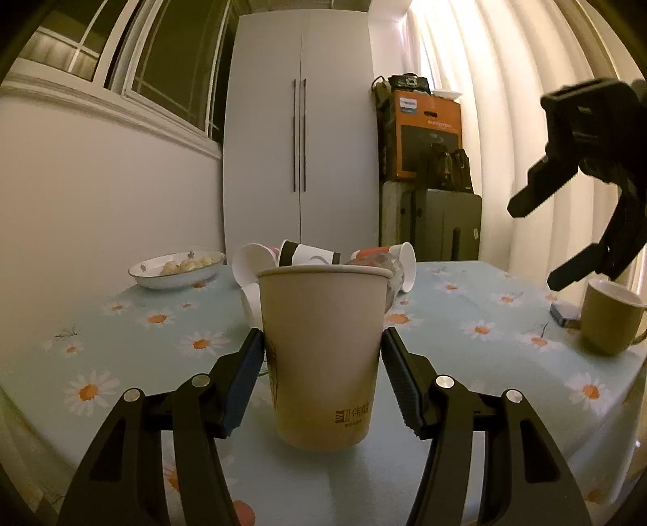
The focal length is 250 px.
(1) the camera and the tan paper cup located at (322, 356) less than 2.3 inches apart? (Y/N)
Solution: N
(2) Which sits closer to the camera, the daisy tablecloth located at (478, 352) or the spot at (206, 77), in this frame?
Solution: The daisy tablecloth located at (478, 352)
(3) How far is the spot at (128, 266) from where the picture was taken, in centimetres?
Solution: 65 centimetres
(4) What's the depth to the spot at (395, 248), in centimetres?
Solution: 35 centimetres
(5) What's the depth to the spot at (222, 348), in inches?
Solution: 9 inches
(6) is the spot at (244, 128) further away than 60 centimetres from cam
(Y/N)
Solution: Y
